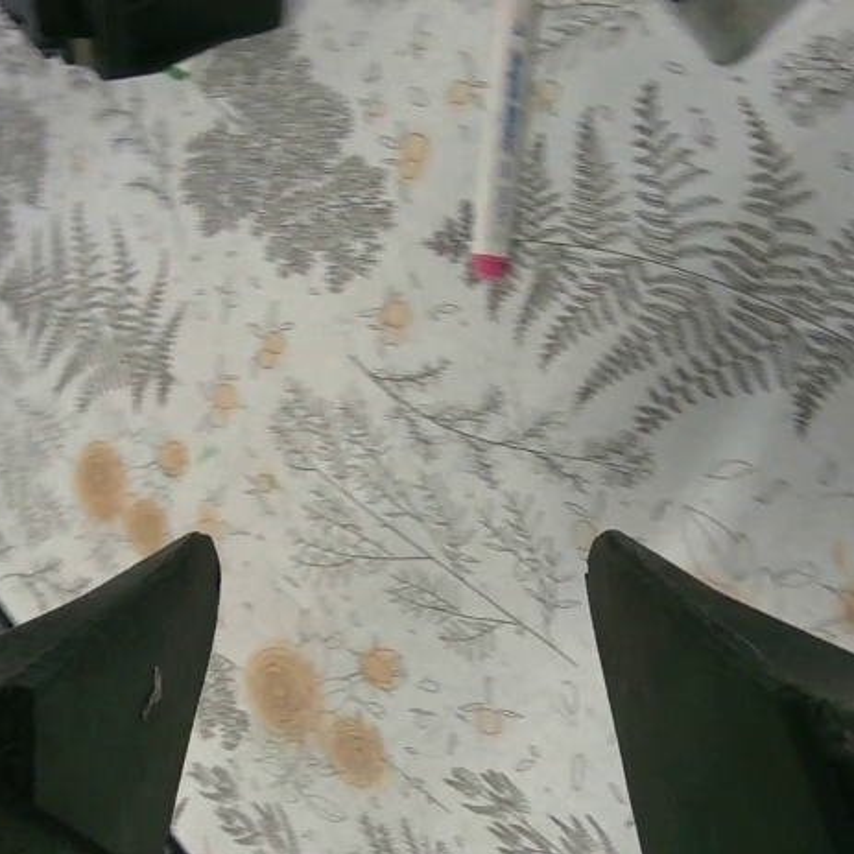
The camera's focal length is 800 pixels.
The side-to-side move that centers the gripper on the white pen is 35 millimetres to the right.
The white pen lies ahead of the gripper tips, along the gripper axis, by 166 millimetres.
